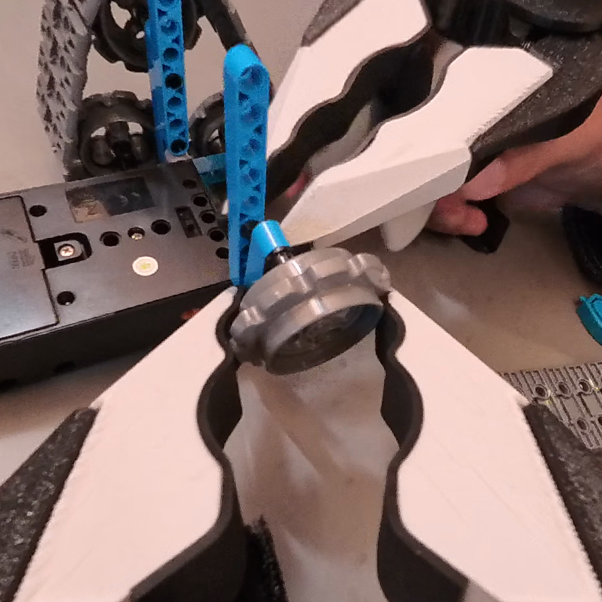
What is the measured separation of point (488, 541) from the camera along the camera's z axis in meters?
0.067

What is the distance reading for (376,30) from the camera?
17.3 centimetres

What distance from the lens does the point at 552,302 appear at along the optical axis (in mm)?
270

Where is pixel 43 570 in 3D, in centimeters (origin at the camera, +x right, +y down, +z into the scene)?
(-3.2, 3.4, 6.5)

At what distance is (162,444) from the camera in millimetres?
84

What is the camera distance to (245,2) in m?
0.354

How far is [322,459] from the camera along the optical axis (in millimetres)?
183

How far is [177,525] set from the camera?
2.76 inches

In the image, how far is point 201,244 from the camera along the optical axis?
0.173m

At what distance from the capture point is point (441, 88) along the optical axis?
0.526ft
